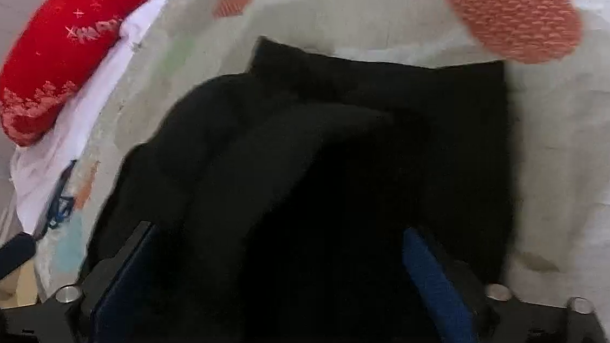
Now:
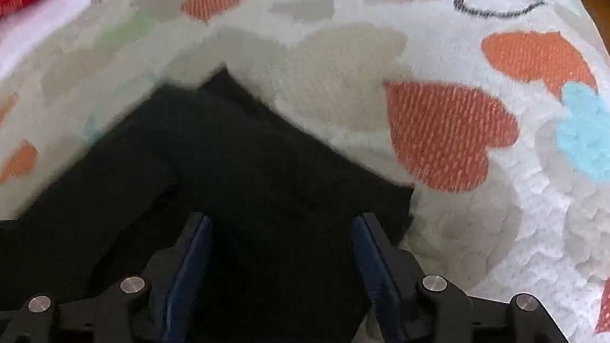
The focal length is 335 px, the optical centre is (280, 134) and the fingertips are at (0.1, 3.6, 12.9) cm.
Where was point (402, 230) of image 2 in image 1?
[515, 124]
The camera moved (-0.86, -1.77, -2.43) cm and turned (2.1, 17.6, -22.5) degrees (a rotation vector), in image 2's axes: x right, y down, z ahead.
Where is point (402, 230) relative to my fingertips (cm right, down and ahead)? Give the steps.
Same point in image 1: (515, 124)
Lens distortion: too large to triangulate
Estimated depth ≈ 14.7 cm
Right of the camera ≈ 5.8 cm
Down from the camera ≈ 4.6 cm
Offset = (right, down, depth) - fingertips = (5.8, 4.6, 14.7) - (0.1, 3.6, 12.9) = (5.7, 1.0, 1.8) cm
Is that point where the fingertips would close? no
